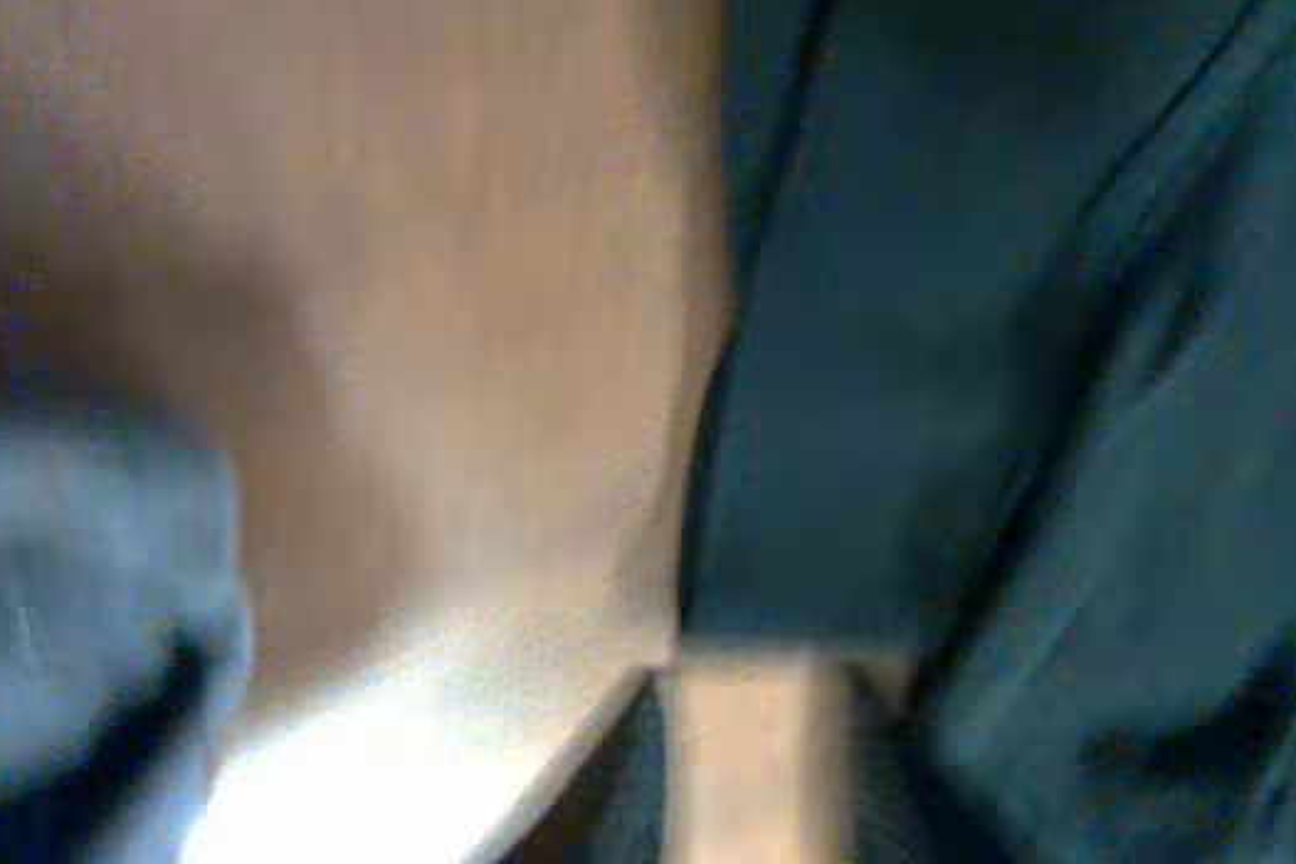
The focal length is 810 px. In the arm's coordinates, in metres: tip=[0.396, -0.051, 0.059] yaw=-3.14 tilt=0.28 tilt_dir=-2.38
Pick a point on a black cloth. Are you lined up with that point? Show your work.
Black cloth: at (1124, 440)
Where the gripper would land: (689, 502)
Error right in the picture: about 0.091 m
Error up in the picture: about 0.011 m
Picture right, in the arm's axes = (cos(yaw), sin(yaw)) = (cos(-3.14), sin(-3.14)) = (-1.000, -0.002)
Picture up, in the arm's axes = (-sin(yaw), cos(yaw)) = (0.002, -1.000)
Move = error right * picture right + error up * picture up = 0.091 * (-1.000, -0.002) + 0.011 * (0.002, -1.000) = (-0.091, -0.011) m
Target = tip + move = (0.396, -0.051) + (-0.091, -0.011) = (0.305, -0.062) m
Length of the move = sqrt((-0.091)^2 + (-0.011)^2) = 0.092 m
Lined up (within 0.02 m)? 0.092 >= 0.02, so no
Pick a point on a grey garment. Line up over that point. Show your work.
Grey garment: at (109, 618)
Where the gripper would land: (689, 502)
Error right in the picture: about -0.091 m
Error up in the picture: about -0.003 m
Picture right, in the arm's axes = (cos(yaw), sin(yaw)) = (cos(-3.14), sin(-3.14)) = (-1.000, -0.002)
Picture up, in the arm's axes = (-sin(yaw), cos(yaw)) = (0.002, -1.000)
Move = error right * picture right + error up * picture up = -0.091 * (-1.000, -0.002) + (-0.003) * (0.002, -1.000) = (0.091, 0.003) m
Target = tip + move = (0.396, -0.051) + (0.091, 0.003) = (0.487, -0.048) m
Length of the move = sqrt(0.091^2 + 0.003^2) = 0.091 m
Lined up before the move (within 0.02 m)? 0.091 >= 0.02, so no
